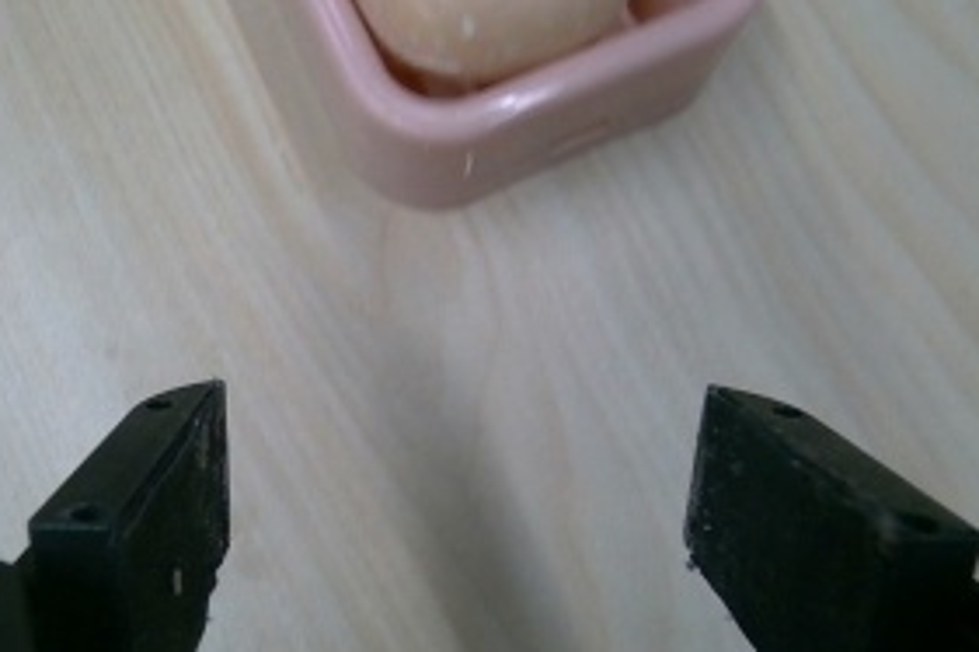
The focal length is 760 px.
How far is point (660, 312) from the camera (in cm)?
16.3
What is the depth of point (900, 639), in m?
0.07
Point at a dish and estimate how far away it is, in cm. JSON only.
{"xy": [520, 123], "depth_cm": 13.6}
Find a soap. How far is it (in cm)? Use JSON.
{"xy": [486, 5], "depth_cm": 12.9}
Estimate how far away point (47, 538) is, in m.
0.07
